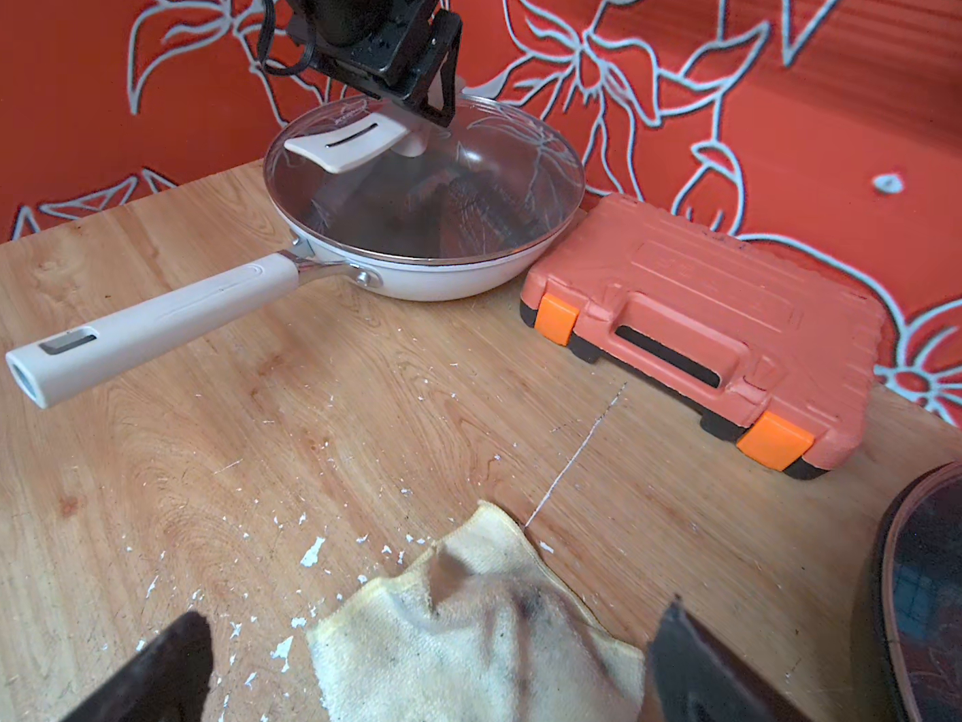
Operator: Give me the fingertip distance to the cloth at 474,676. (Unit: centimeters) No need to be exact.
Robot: 19 centimeters
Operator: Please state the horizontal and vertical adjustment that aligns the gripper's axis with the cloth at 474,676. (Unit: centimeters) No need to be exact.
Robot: right 2 centimeters / down 16 centimeters
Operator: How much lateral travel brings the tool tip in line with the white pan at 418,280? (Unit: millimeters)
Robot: left 16 millimeters
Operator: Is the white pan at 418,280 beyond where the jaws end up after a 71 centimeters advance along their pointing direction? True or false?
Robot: false
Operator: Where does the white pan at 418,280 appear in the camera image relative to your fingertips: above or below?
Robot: above
